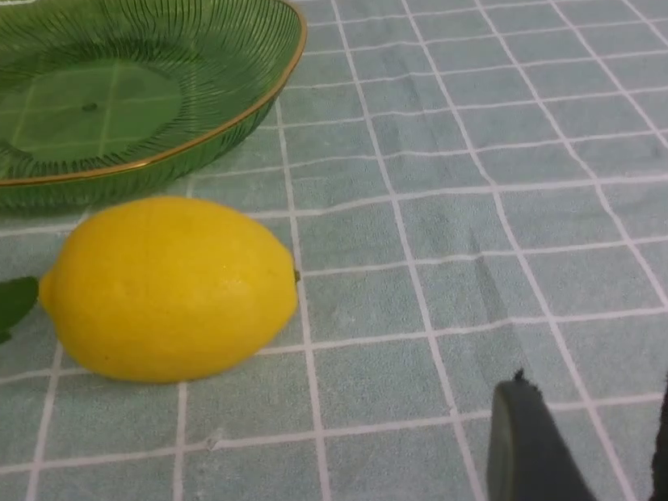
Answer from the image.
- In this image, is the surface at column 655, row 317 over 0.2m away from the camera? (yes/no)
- Yes.
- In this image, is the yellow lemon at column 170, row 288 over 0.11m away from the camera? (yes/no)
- Yes.
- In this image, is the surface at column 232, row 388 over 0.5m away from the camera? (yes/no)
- No.
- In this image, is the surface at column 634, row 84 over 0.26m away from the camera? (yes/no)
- Yes.
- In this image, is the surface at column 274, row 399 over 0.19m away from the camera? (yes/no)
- Yes.
